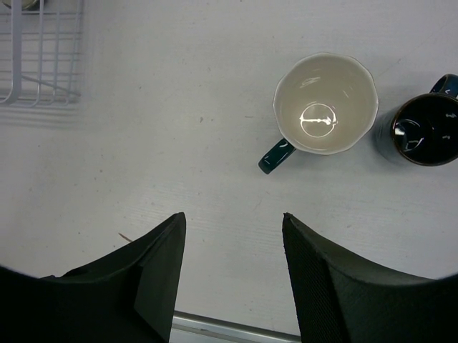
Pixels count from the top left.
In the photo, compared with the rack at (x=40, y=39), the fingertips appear lower.
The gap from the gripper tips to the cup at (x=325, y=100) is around 14cm.
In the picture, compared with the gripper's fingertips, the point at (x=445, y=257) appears lower.
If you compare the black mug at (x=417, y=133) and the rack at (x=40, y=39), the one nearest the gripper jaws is the black mug.
